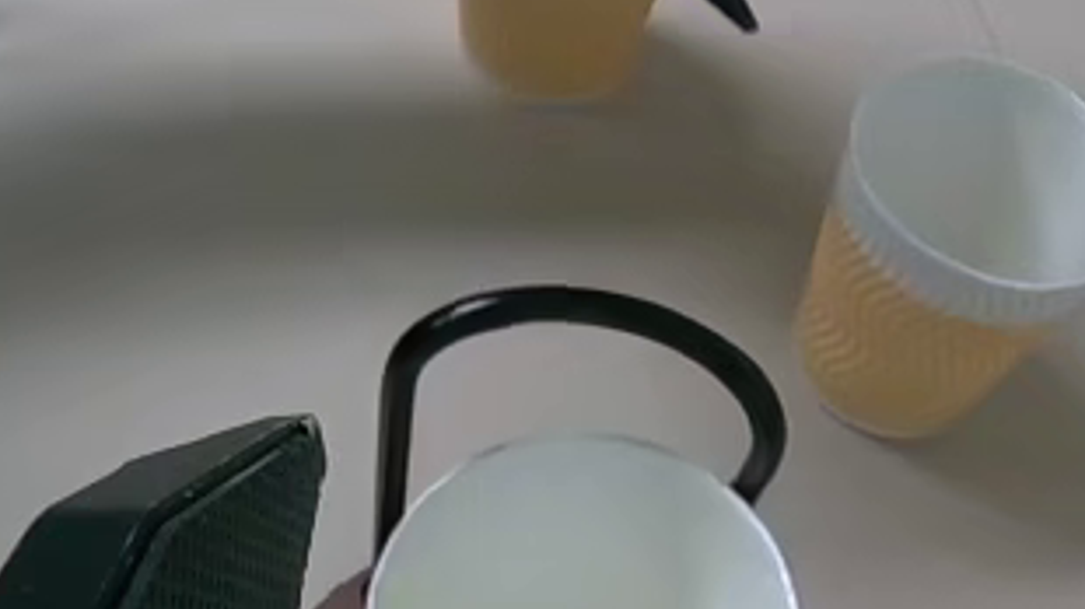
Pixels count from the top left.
<question>Tell me the width of the paper cup near (985, 194) in the real world. Measure in cm.</question>
<answer>6.5 cm</answer>
<question>The paper cup near (985, 194): how long? Measure in cm.</question>
<answer>9.6 cm</answer>
